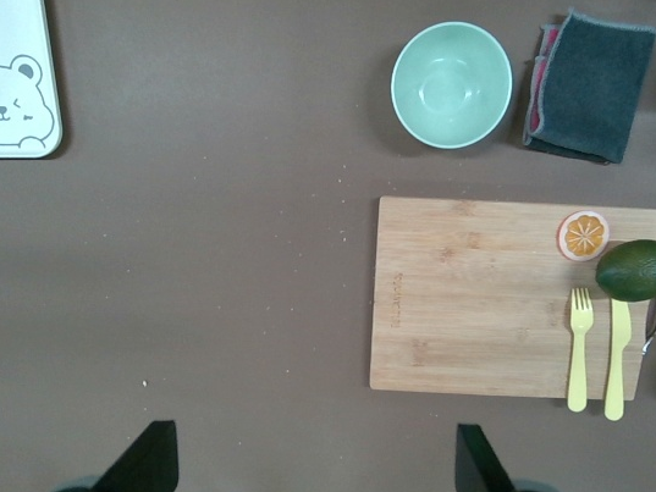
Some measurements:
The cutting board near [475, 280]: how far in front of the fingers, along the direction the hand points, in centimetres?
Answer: About 38.7 cm
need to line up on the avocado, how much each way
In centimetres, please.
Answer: Right 31.0 cm and up 1.5 cm
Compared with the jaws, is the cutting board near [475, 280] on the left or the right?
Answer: Right
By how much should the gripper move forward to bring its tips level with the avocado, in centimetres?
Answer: About 32.3 cm
